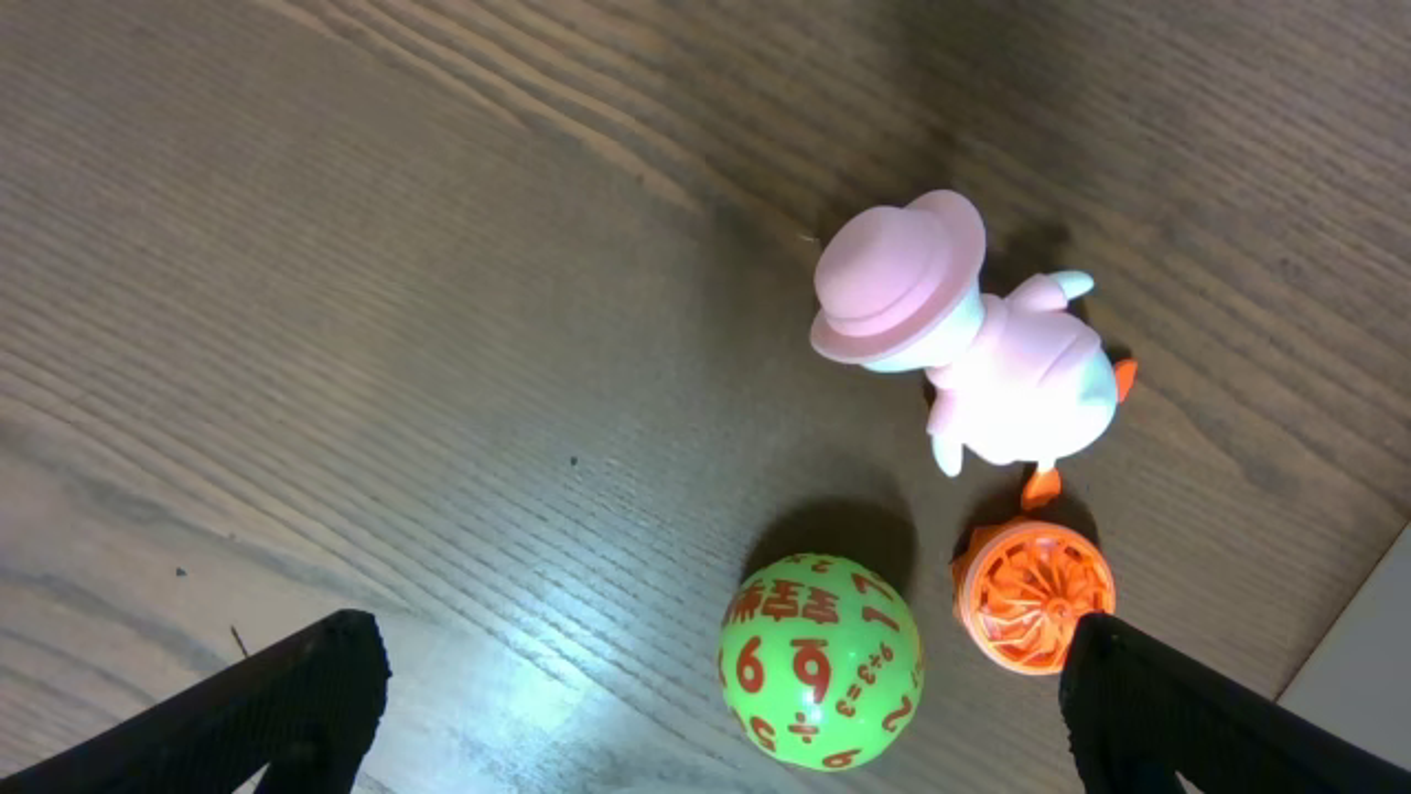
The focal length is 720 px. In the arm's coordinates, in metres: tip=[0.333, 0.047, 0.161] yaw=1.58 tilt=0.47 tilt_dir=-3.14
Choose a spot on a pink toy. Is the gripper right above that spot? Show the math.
Pink toy: pixel (1030, 387)
Where the gripper would land: (702, 495)
Offset right in the picture ≈ 0.101 m
Offset up in the picture ≈ 0.040 m
Picture right, in the arm's axes = (cos(yaw), sin(yaw)) = (cos(1.58), sin(1.58)) = (-0.009, 1.000)
Picture up, in the arm's axes = (-sin(yaw), cos(yaw)) = (-1.000, -0.009)
Move = offset right × picture right + offset up × picture up = 0.101 × (-0.009, 1.000) + 0.040 × (-1.000, -0.009) = (-0.041, 0.101) m
Goal = tip + move = (0.333, 0.047) + (-0.041, 0.101) = (0.292, 0.148) m
Distance to move = √((-0.041)² + 0.101²) = 0.109 m
Lined up (within 0.02 m)? 0.109 ≥ 0.02, so no
